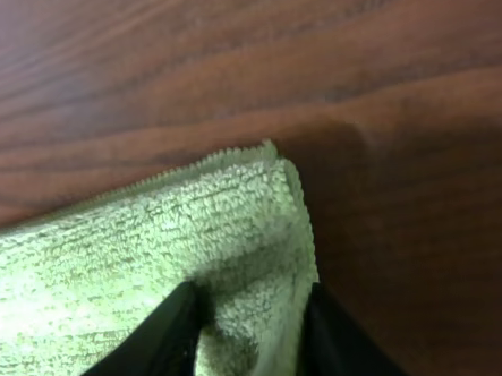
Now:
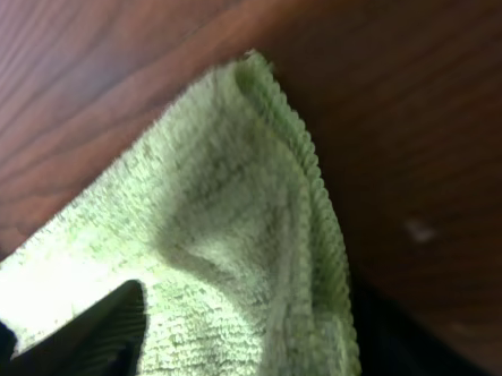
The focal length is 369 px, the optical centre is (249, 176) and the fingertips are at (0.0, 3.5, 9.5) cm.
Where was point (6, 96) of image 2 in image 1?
[0, 98]
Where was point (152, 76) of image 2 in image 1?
[168, 136]
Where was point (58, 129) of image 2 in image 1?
[47, 148]
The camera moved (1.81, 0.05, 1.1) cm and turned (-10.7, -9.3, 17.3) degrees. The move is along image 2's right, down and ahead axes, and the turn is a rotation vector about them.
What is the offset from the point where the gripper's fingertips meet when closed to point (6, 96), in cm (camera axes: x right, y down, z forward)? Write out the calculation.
Same point in image 1: (0, 98)
Lens distortion: small
Without the rotation = (0, 98) rotated by (10.7, 9.3, -17.3) degrees = (51, 101)
Parallax in x = 51 − 6 = 45 px
Pixels from centre = 51 − 249 = -198 px
Depth = (focal length × move right − pixels from centre × move ahead) ÷ parallax = (369 × 1.81 − (-198) × 1.1) ÷ 45 = (667.89 − (-217.8)) ÷ 45 = 885.69 ÷ 45 = 19.7 cm
Right of the camera = (x − centre x) × depth ÷ focal length = (6 − 249) × 19.7 ÷ 369 = -13.0 cm
Down from the camera = (y − centre y) × depth ÷ focal length = (96 − 176) × 19.7 ÷ 369 = -4.3 cm
From the fingertips = (right, down, depth) − fingertips = (-13.0, -4.3, 19.7) − (0.0, 3.5, 9.5) = (-13.0, -7.8, 10.2) cm
Is that point where the fingertips would close? no
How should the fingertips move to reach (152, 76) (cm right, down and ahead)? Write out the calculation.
Same point in image 1: (168, 136)
Lens distortion: small
Without the rotation = (168, 136) rotated by (10.7, 9.3, -17.3) degrees = (208, 84)
Parallax in x = 208 − 152 = 56 px
Pixels from centre = 208 − 249 = -41 px
Depth = (focal length × move right − pixels from centre × move ahead) ÷ parallax = (369 × 1.81 − (-41) × 1.1) ÷ 56 = (667.89 − (-45.1)) ÷ 56 = 712.99 ÷ 56 = 12.7 cm
Right of the camera = (x − centre x) × depth ÷ focal length = (152 − 249) × 12.7 ÷ 369 = -3.3 cm
Down from the camera = (y − centre y) × depth ÷ focal length = (76 − 176) × 12.7 ÷ 369 = -3.4 cm
From the fingertips = (right, down, depth) − fingertips = (-3.3, -3.4, 12.7) − (0.0, 3.5, 9.5) = (-3.3, -6.9, 3.2) cm
Is that point where the fingertips would close? no
